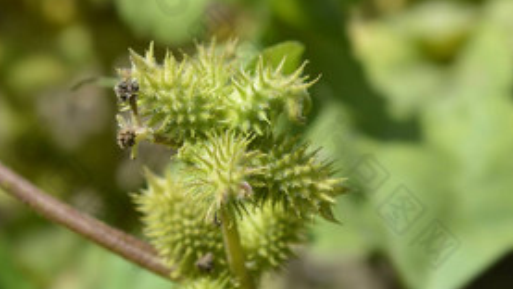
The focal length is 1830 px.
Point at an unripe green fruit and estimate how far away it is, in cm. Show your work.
Pixel: (180, 228)
Edge pixels: (149, 175), (213, 271)
Size in pixels = sqrt((213 - 149)**2 + (271 - 175)**2) = 115 px
True size ~ 1.7 cm
Depth = focal length * true size / size in pixels = 1830 * 1.7 / 115 = 27.1 cm
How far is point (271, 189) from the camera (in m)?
0.250
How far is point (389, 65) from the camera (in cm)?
45.0
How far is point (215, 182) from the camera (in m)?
0.244
